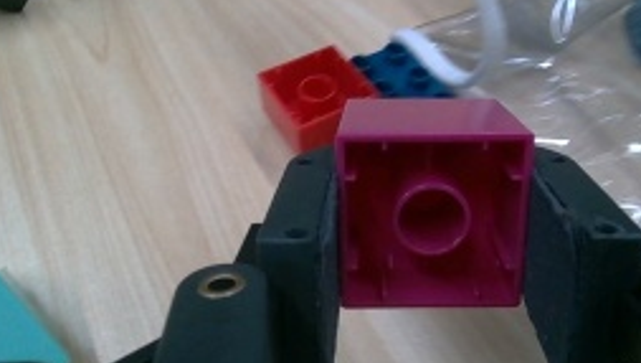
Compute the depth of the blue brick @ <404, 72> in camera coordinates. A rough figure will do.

around 21 cm

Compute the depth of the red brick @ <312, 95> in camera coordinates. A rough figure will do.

around 20 cm

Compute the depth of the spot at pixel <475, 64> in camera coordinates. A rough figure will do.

around 22 cm

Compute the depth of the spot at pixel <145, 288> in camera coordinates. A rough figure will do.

around 17 cm

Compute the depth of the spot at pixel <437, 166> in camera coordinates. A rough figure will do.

around 9 cm

